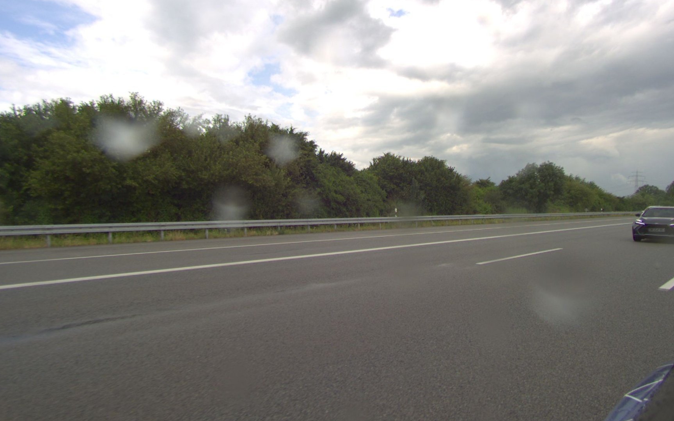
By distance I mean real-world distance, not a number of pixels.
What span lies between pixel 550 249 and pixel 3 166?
2667 cm

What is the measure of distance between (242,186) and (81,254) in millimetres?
18821

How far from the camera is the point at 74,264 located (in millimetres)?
9194

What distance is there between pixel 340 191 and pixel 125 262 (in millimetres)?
28534

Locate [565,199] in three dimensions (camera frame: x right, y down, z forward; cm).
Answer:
(4619, -220, 7967)

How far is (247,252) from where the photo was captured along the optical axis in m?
11.6

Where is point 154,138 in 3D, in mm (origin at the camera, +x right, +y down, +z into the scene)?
(-11137, -4189, 23198)

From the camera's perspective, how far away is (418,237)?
1733 cm

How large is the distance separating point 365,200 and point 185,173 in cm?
1949

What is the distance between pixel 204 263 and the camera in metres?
9.53

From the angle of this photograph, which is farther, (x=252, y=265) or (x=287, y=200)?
(x=287, y=200)

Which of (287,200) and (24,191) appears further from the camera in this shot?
(287,200)

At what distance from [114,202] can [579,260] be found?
2347 centimetres

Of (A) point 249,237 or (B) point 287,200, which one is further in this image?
(B) point 287,200

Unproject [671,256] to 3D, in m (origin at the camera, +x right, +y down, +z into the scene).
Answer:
(9.68, 1.29, 11.52)

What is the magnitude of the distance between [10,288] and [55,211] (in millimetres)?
18615

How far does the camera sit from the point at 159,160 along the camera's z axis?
23.3 metres

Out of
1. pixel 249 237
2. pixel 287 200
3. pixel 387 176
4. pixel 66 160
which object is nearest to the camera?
pixel 249 237

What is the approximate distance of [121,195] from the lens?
2304cm

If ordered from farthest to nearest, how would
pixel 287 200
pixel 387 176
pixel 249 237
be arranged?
pixel 387 176 → pixel 287 200 → pixel 249 237

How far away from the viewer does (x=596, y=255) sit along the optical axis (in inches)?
453

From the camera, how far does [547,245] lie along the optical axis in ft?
47.2

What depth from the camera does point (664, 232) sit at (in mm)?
16541
